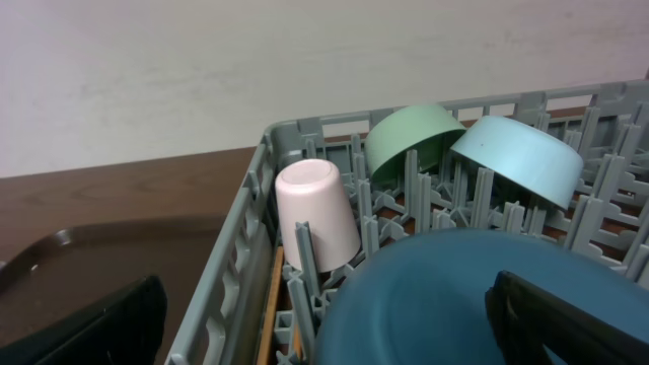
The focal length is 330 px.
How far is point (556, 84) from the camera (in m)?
0.574
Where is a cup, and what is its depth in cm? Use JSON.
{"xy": [316, 212], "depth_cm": 27.1}
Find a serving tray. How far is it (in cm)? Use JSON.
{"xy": [61, 265], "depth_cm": 38.9}
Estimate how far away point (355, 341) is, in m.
0.151
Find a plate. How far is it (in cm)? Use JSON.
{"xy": [426, 294], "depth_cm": 16.6}
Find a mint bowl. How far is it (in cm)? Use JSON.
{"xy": [412, 137], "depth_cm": 32.7}
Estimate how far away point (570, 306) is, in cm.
6.9
